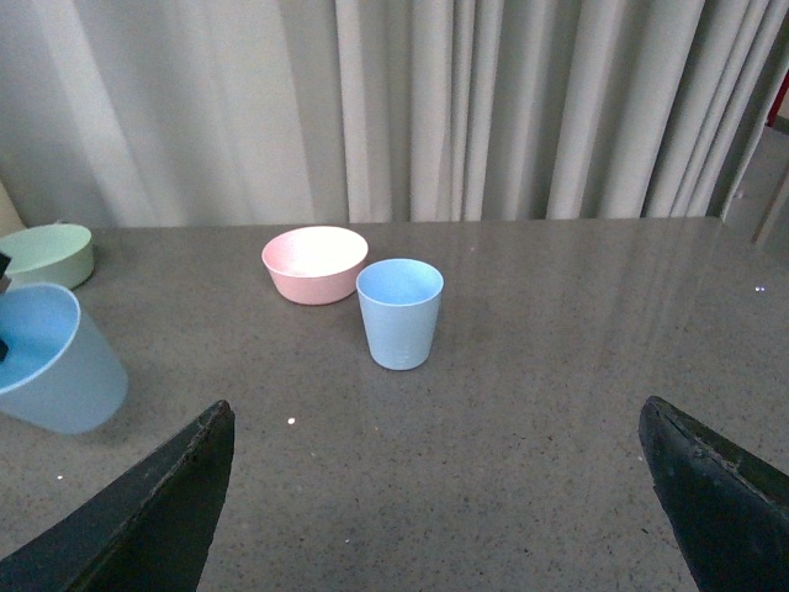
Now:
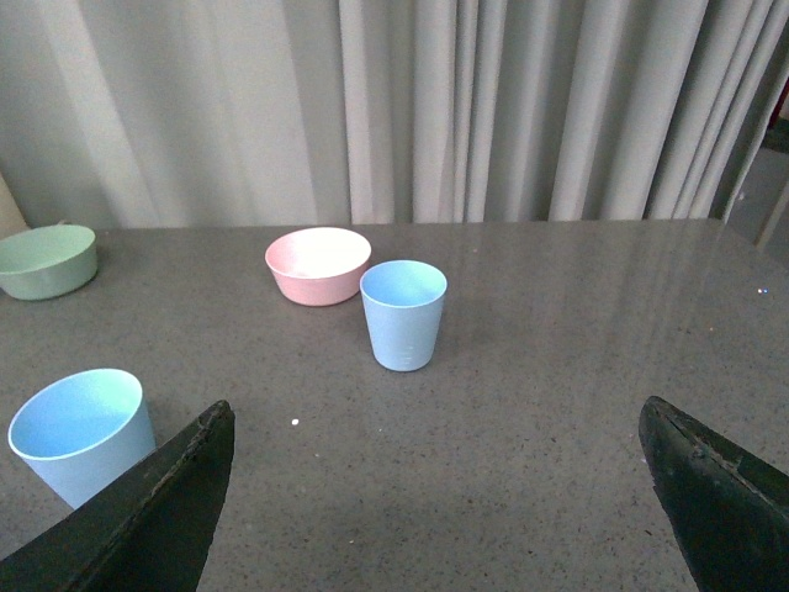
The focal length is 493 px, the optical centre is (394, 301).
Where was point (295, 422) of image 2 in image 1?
[291, 421]
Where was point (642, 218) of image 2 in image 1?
[640, 216]
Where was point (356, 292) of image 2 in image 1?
[353, 291]
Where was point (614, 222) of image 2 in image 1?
[612, 220]
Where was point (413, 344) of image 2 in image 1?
[410, 343]
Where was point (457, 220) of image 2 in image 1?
[455, 218]
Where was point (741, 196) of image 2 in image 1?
[739, 194]
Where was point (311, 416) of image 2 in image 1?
[307, 415]
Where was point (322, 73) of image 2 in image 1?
[319, 71]
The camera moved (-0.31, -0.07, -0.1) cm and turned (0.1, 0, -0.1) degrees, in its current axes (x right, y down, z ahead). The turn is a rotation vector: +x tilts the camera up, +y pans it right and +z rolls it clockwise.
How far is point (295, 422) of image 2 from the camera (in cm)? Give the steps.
Same point in image 1: (291, 421)
Lens distortion: small
With the camera's turn undone = (291, 421) rotated by (-0.1, 0, 0.1) degrees = (291, 422)
Disparity in x = 291 - 295 = -4 px, too small to triangulate
Depth by eye ~ 40.4 cm
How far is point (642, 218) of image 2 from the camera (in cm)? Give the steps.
Same point in image 1: (640, 216)
Lens distortion: small
With the camera's turn undone = (640, 216) rotated by (-0.1, 0, 0.1) degrees = (640, 217)
Disparity in x = 640 - 642 = -2 px, too small to triangulate
Depth by eye ~ 73.8 cm
